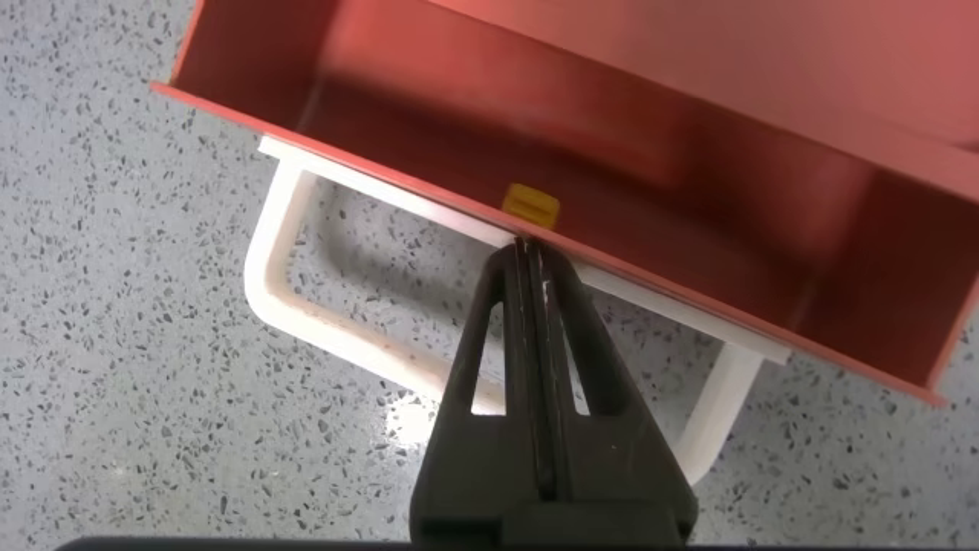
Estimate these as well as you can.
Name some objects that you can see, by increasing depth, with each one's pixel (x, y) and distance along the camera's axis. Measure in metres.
- yellow block: [537, 207], 0.141 m
- red drawer: [851, 242], 0.143 m

